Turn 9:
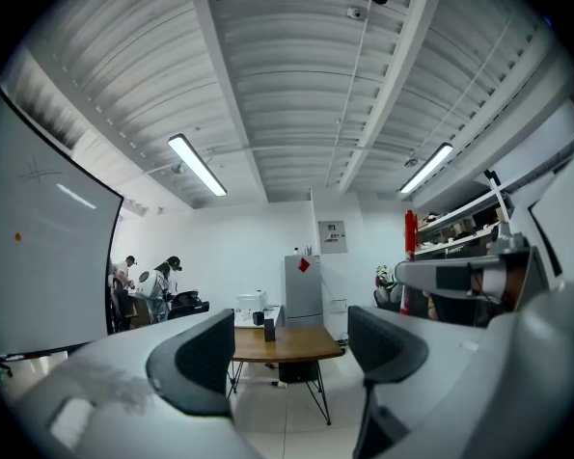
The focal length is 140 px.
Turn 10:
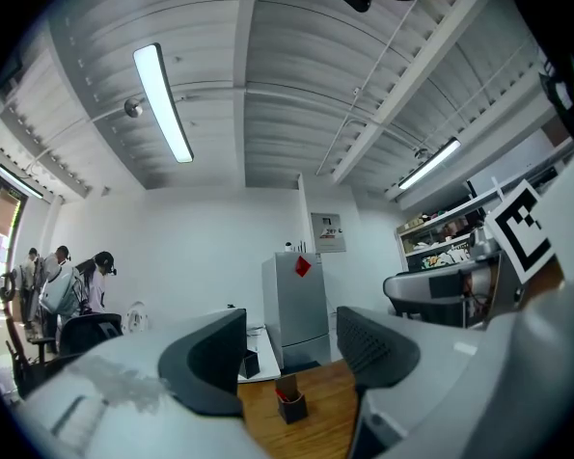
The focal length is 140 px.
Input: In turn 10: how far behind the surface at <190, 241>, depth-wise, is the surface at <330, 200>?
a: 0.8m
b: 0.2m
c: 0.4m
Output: c
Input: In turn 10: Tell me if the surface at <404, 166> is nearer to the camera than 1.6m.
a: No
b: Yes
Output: a
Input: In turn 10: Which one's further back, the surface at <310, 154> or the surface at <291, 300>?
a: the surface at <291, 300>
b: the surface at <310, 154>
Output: b
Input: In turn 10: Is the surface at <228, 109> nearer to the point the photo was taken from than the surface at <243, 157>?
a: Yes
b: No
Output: a
